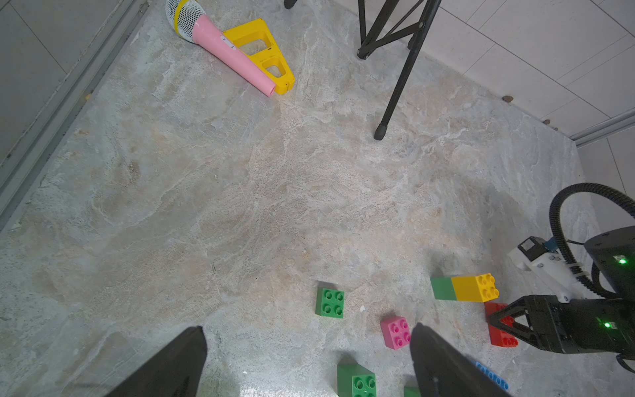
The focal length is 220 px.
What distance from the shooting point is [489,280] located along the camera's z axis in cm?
31.6

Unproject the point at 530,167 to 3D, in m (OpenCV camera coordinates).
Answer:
(0.545, -0.094, 0.541)

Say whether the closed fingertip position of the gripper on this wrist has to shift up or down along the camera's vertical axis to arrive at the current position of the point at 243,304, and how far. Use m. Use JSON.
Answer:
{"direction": "down", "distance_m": 0.058}

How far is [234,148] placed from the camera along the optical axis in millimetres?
316

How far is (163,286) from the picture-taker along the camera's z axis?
247 mm

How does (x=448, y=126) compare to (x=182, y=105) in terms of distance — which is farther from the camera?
(x=448, y=126)

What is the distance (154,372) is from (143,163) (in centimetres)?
27.7

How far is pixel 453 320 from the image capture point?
0.355 metres

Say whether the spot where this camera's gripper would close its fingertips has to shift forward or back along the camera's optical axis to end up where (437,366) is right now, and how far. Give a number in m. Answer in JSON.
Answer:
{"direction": "back", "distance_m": 0.022}

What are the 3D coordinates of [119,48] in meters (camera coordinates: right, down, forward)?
(-0.259, -0.207, 0.305)

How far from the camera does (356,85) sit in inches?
16.80

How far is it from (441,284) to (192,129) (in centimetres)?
43.0

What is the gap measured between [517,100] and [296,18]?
61.4 centimetres

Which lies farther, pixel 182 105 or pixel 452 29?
pixel 452 29

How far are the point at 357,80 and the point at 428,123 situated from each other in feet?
0.574

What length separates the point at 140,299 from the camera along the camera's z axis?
237 millimetres

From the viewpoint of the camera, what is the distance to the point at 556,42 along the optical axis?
1.575ft

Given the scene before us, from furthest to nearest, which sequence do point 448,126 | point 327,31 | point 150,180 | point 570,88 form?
point 570,88 > point 448,126 > point 327,31 > point 150,180

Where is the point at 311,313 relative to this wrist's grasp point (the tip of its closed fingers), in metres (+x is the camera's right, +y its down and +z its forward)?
(0.004, 0.078, 0.194)

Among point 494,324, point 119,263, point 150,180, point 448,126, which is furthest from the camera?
point 448,126

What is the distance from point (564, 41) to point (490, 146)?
9.48 inches

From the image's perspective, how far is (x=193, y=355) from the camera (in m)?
0.084

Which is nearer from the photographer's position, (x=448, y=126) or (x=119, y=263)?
(x=119, y=263)

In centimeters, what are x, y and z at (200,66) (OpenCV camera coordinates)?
(-16.2, -20.0, 33.3)

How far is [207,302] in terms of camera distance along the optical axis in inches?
10.07

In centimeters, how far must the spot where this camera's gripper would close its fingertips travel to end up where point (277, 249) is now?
20.6

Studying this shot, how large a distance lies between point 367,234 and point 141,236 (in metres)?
0.297
